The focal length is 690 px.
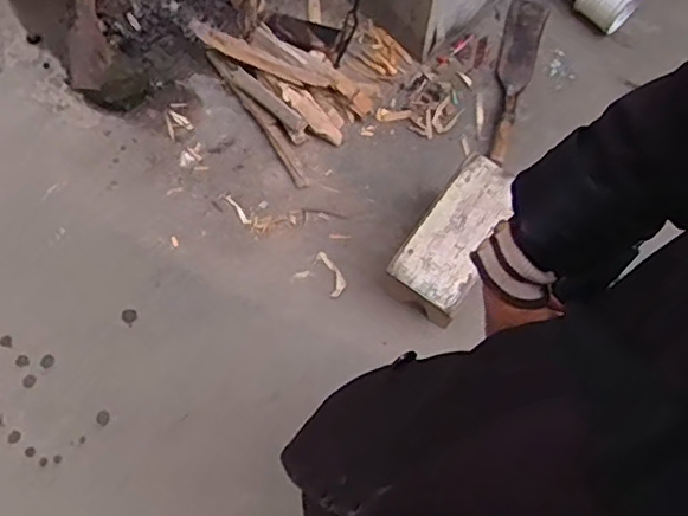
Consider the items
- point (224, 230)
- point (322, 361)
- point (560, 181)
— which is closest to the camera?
point (560, 181)

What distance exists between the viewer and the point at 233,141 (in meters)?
1.427

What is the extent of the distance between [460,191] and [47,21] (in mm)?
988

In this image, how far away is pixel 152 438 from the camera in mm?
1201

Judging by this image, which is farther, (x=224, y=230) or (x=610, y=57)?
(x=610, y=57)

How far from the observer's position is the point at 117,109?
1.441 meters

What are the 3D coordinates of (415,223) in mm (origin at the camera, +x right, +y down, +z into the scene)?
(143, -70, 1387)

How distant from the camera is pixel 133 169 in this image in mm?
1409

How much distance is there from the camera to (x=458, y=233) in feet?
3.883

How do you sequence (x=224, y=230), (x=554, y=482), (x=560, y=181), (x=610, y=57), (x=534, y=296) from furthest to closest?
(x=610, y=57), (x=224, y=230), (x=534, y=296), (x=560, y=181), (x=554, y=482)

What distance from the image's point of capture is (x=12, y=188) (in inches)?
54.60

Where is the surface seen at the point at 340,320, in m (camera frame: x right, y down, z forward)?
(-0.007, 0.118, 1.299)

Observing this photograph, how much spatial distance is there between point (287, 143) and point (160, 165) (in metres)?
0.268

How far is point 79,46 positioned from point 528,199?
94.3 centimetres

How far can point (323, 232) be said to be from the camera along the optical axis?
137.9 cm

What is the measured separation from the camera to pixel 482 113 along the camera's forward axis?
1486mm

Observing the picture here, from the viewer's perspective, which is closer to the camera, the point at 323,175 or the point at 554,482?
the point at 554,482

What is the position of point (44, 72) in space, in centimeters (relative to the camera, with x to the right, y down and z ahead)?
(-64.7, -40.0, 147.2)

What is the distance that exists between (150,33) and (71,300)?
0.613 m

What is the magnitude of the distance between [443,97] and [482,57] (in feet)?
0.524

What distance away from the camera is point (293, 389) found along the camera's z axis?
3.958ft

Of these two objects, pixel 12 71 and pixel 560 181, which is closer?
pixel 560 181

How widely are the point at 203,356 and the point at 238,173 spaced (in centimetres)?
39.2
